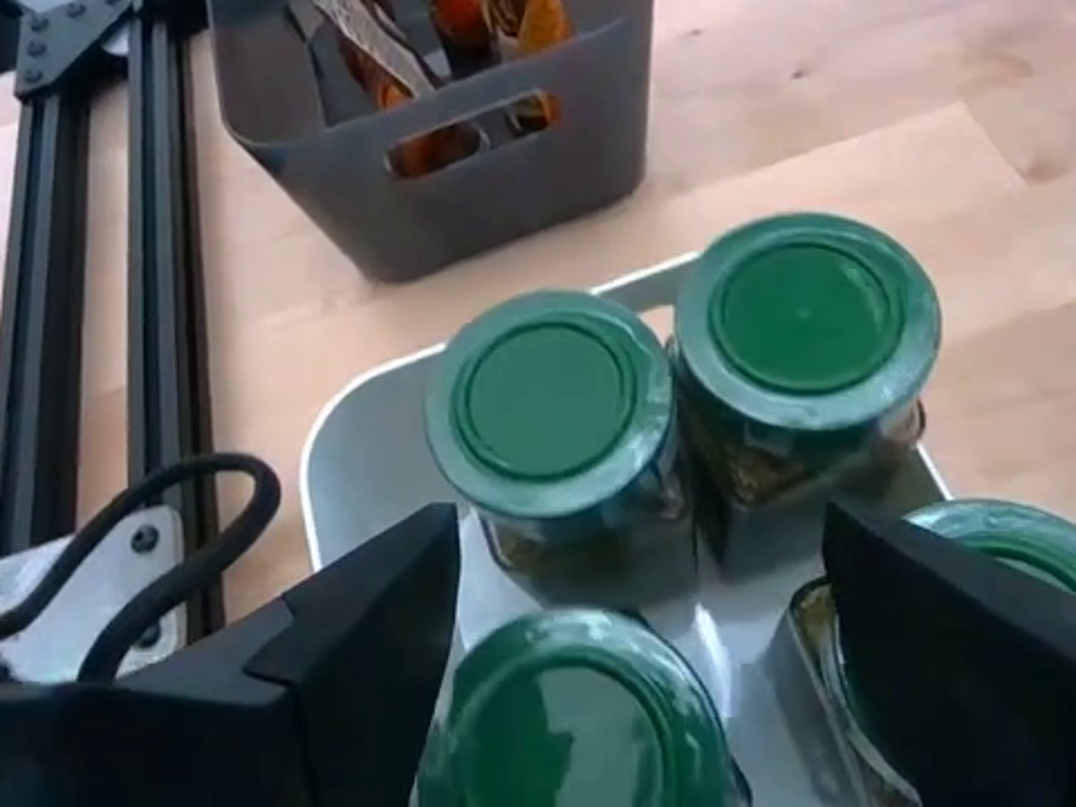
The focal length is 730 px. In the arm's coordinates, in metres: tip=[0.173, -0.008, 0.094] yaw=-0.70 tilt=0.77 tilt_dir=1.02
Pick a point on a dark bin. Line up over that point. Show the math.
Dark bin: at (449, 155)
Where the gripper would land: (657, 626)
Error right in the image ≈ -0.059 m
Error up in the image ≈ 0.146 m
Image right, in the arm's axes = (cos(yaw), sin(yaw)) = (cos(-0.70), sin(-0.70)) = (0.765, -0.644)
Image up, in the arm's axes = (-sin(yaw), cos(yaw)) = (0.644, 0.765)
Move = error right × image right + error up × image up = -0.059 × (0.765, -0.644) + 0.146 × (0.644, 0.765) = (0.049, 0.150) m
Goal = tip + move = (0.173, -0.008) + (0.049, 0.150) = (0.222, 0.142) m
Distance to move = √(0.049² + 0.150²) = 0.158 m
Lined up to begin with (within 0.02 m)? 0.158 ≥ 0.02, so no
